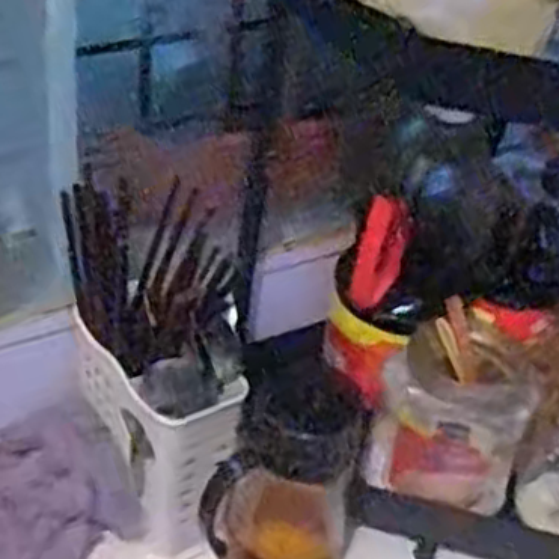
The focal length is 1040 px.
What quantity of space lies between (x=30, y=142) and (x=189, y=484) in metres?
0.26

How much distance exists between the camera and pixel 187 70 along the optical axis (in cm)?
73.8

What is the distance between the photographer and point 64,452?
0.78 meters

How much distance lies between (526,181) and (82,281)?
0.36 m

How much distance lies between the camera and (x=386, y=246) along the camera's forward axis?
0.80 meters

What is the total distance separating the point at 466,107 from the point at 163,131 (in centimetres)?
22.3

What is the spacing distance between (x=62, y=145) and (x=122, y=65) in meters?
0.07

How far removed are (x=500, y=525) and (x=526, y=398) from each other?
100 millimetres

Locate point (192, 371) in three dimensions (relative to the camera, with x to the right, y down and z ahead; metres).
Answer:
(-0.063, 0.066, 0.742)

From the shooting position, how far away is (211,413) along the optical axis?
700mm

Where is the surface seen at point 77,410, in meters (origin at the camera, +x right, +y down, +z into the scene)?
(-0.155, 0.101, 0.797)

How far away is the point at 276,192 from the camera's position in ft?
2.67

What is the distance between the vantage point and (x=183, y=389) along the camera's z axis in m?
0.74

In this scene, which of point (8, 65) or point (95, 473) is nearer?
point (8, 65)

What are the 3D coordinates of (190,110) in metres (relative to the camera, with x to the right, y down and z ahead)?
(-0.065, -0.123, 0.753)

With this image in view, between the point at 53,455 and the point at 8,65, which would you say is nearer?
the point at 8,65

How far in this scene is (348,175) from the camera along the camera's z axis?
2.665ft

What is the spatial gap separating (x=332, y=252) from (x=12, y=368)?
0.906 feet

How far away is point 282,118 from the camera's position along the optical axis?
780mm

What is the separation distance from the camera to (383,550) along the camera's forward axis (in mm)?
863

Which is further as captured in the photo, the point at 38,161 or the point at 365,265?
the point at 365,265
